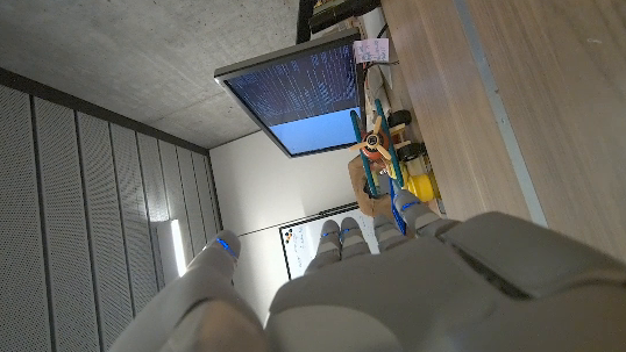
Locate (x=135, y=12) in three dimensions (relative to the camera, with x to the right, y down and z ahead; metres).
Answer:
(-0.738, -0.623, 1.055)

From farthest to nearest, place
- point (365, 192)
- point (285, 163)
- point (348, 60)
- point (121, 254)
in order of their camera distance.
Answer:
point (285, 163) → point (365, 192) → point (121, 254) → point (348, 60)

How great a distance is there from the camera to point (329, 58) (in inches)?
25.56

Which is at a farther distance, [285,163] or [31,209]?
[285,163]

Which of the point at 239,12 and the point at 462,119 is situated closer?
the point at 462,119

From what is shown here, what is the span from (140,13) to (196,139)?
133.4 centimetres

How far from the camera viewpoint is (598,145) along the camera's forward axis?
16.5 centimetres

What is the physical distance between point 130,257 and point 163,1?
4.102ft

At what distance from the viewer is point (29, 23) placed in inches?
37.84

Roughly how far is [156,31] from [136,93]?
0.515 metres

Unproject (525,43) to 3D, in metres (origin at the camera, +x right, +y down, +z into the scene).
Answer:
(0.153, -0.088, 0.202)

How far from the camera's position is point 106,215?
136.6 centimetres

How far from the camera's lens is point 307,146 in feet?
3.759

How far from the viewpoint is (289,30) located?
4.652ft

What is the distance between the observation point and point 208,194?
2359mm

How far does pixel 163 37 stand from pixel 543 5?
143.1cm

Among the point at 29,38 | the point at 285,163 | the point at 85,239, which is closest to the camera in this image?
the point at 29,38

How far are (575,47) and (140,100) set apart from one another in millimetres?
1929

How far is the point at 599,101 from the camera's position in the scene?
0.158 metres

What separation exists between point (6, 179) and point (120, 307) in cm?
74.4

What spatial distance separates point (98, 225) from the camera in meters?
1.307

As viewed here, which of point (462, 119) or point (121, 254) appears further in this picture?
point (121, 254)

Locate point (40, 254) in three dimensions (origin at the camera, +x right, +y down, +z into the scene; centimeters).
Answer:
(-118.4, 31.4, 102.5)
